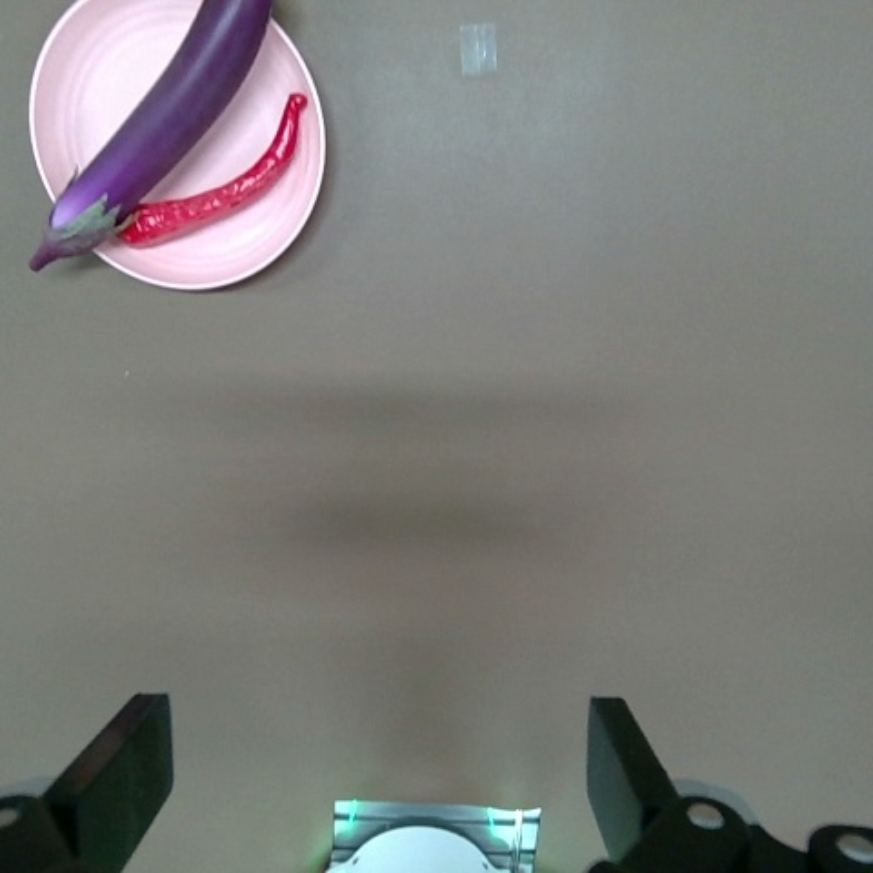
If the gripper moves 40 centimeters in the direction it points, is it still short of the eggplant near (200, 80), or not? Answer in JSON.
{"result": false}
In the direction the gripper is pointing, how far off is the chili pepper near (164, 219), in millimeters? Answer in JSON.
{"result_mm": 342}
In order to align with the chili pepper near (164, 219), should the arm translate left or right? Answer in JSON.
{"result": "left"}
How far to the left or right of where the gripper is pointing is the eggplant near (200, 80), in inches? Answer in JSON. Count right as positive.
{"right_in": -5.2}
